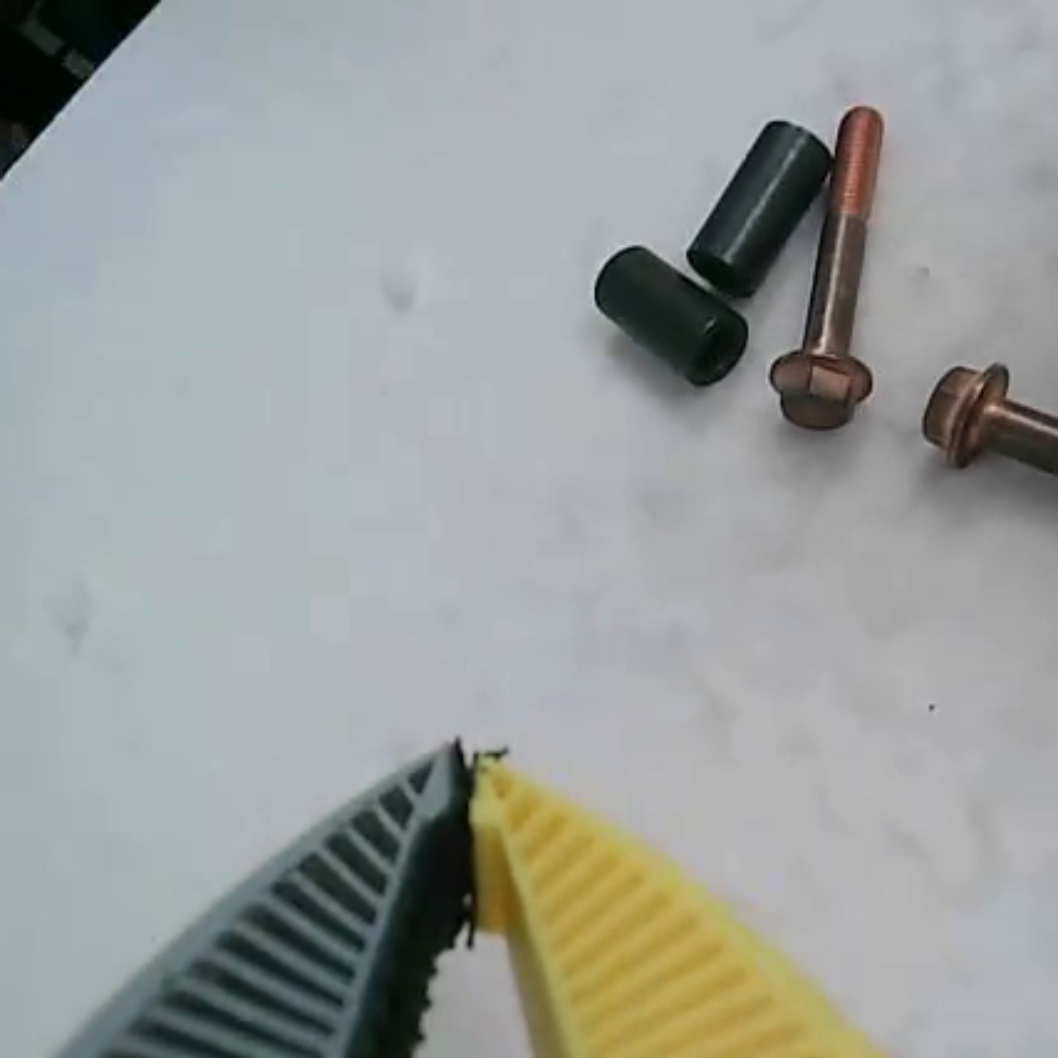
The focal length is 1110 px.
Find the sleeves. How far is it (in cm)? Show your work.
Position in the image: (719, 249)
Endpoints: (727, 188), (795, 230)
Size in pixels = √((795 − 727)² + (230 − 188)²) = 80 px
Physical size ≈ 1.8 cm
Distance = focal length × physical size ÷ size in pixels = 1110 × 1.8 ÷ 80 = 25.0 cm
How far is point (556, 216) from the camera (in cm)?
31.2
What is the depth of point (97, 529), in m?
0.391
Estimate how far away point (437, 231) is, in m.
0.337
